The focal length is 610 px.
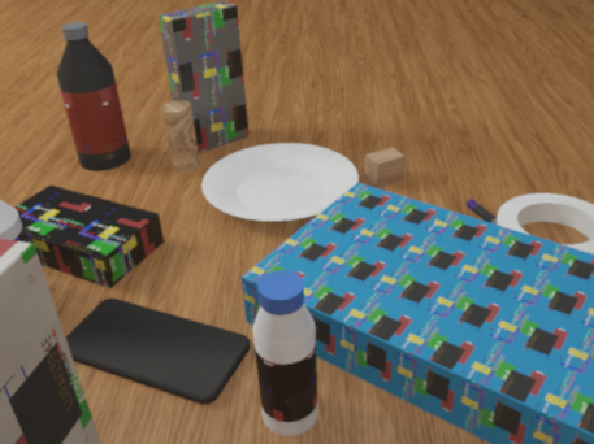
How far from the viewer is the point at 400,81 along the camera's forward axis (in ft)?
3.380

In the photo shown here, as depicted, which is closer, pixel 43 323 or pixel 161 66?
pixel 43 323

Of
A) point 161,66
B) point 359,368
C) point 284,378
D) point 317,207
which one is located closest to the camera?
point 284,378

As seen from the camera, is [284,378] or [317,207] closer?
[284,378]

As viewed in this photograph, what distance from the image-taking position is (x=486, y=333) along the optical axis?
0.458 metres

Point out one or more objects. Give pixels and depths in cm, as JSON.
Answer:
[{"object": "block", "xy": [384, 168], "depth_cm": 73.0}, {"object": "bottle", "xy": [285, 355], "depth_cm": 40.7}, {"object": "box", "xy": [89, 234], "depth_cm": 61.6}, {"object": "plate", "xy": [278, 181], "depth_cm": 75.8}]

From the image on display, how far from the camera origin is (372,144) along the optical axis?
2.751ft

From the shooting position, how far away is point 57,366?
338 mm

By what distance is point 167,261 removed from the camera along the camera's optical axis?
0.636 m

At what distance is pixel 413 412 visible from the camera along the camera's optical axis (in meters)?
0.466

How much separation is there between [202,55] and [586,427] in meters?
0.597

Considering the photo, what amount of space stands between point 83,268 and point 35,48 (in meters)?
0.862

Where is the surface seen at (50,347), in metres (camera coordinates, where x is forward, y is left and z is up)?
(0.329, 0.133, -0.067)

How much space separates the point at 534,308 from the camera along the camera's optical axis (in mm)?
478

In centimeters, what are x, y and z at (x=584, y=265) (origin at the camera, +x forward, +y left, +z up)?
(51.9, -24.0, -3.6)

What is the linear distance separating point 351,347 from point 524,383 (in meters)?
0.128

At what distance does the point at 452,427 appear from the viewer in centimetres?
45.3

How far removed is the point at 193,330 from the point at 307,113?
0.488 metres
